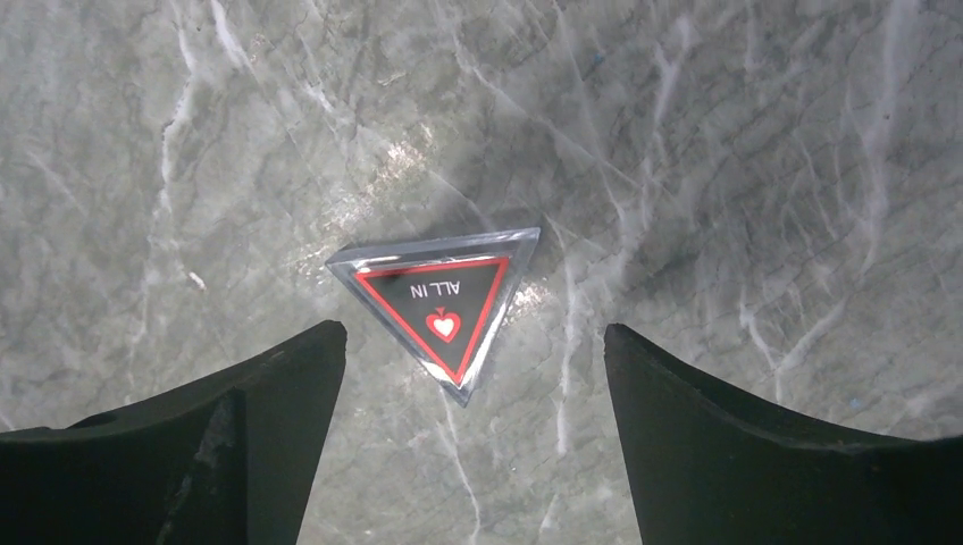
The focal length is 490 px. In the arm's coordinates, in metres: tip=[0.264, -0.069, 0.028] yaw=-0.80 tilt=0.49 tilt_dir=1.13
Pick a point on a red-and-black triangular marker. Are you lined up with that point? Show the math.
Red-and-black triangular marker: pixel (436, 286)
Where the gripper would land: (480, 310)
Offset right in the picture ≈ -0.015 m
Offset up in the picture ≈ 0.008 m
Picture right, in the arm's axes = (cos(yaw), sin(yaw)) = (cos(-0.80), sin(-0.80)) = (0.697, -0.717)
Picture up, in the arm's axes = (-sin(yaw), cos(yaw)) = (0.717, 0.697)
Move = offset right · picture right + offset up · picture up = -0.015 · (0.697, -0.717) + 0.008 · (0.717, 0.697) = (-0.005, 0.016) m
New position = tip + move = (0.264, -0.069) + (-0.005, 0.016) = (0.259, -0.053) m
Length of the move = √((-0.005)² + 0.016²) = 0.017 m
Lined up (within 0.02 m)? 0.017 < 0.02, so yes
